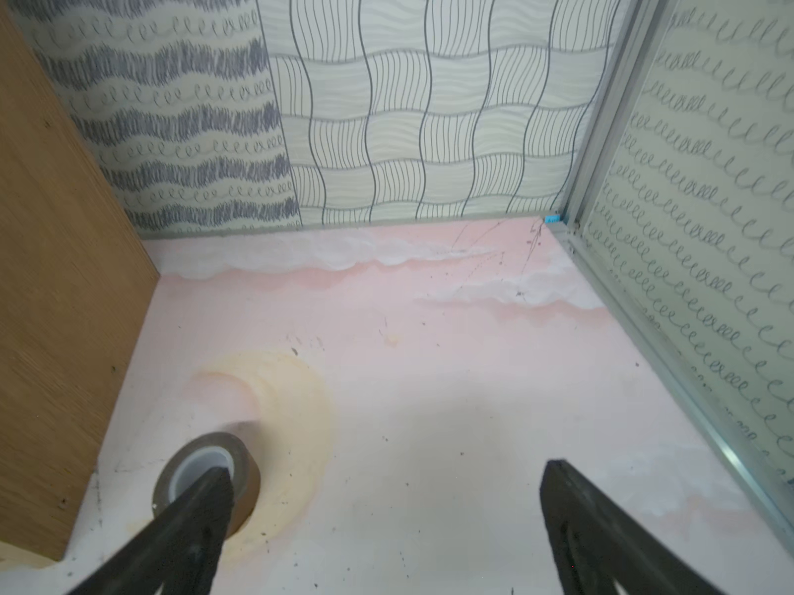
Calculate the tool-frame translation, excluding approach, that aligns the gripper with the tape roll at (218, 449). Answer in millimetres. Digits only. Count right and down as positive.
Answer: (-110, 96)
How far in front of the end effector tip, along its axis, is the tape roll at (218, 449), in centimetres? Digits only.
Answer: 8.8
